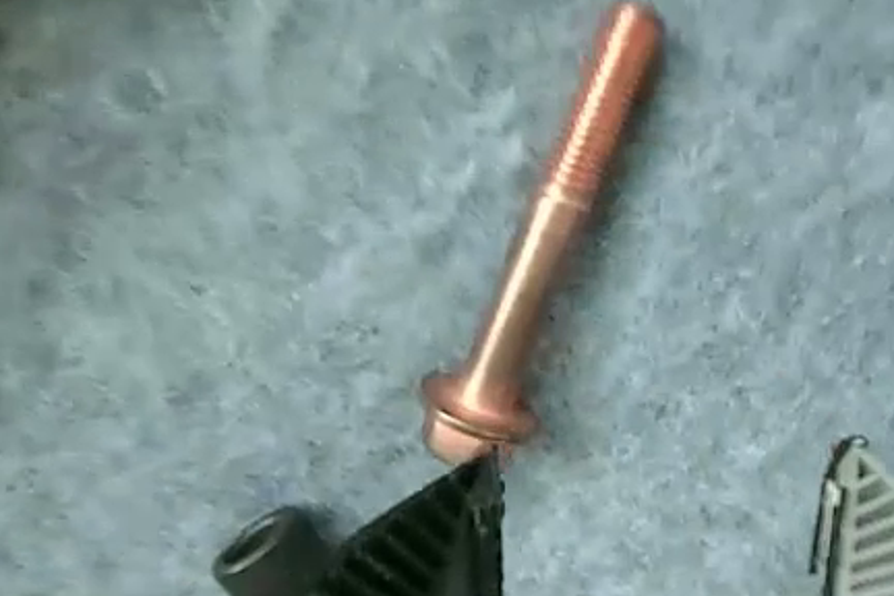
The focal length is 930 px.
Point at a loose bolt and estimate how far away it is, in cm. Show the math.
Location: (537, 241)
Edges: (449, 463), (661, 39)
Span in pixels = sqrt((661 - 449)^2 + (463 - 39)^2) = 474 px
True span: about 7.1 cm
Distance = focal length * true span / span in pixels = 930 * 7.1 / 474 = 13.9 cm
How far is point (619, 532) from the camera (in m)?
0.17
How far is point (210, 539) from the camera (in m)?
0.17
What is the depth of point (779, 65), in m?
0.14
